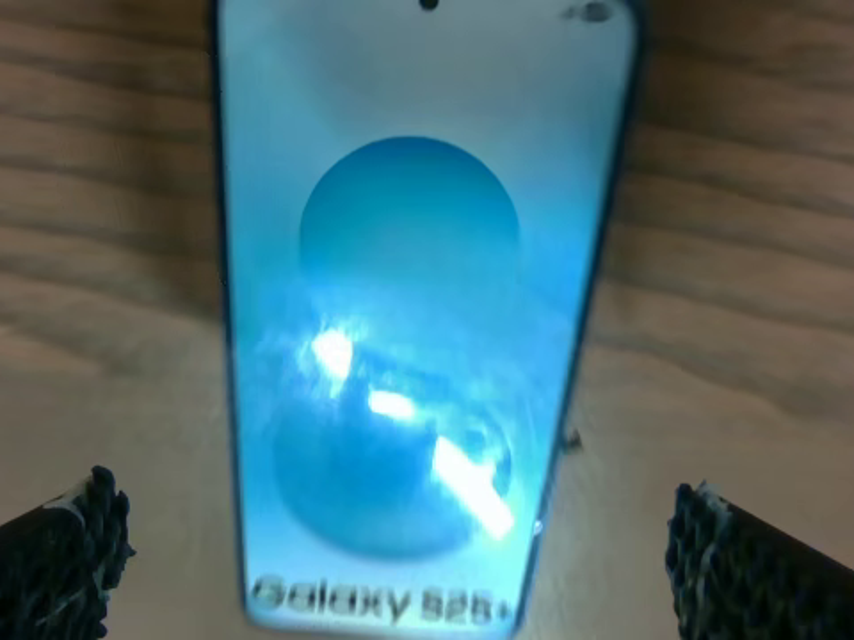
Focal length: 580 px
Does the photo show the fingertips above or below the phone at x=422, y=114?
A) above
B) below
B
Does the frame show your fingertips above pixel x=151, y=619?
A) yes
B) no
A
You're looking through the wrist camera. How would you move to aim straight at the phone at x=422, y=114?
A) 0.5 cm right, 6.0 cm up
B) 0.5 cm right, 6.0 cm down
A
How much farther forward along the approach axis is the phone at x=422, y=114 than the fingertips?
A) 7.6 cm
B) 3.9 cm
B
